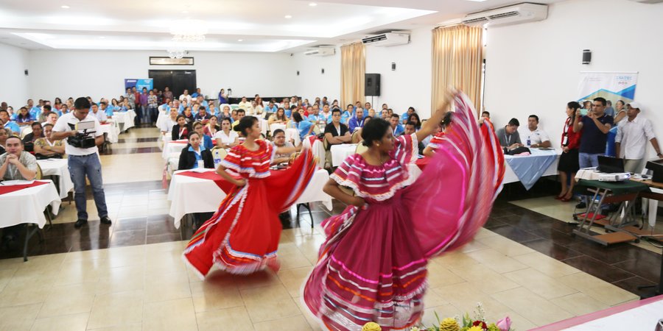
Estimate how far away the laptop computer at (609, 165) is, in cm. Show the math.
Edges: (596, 167), (624, 169)
Real size ≈ 33.9 cm
Apparent size = √((624 − 596)² + (169 − 167)²) = 28 px
Focal length ≈ 470 px
Depth = focal length × real size / apparent size = 470 × 33.9 / 28 = 569.0 cm
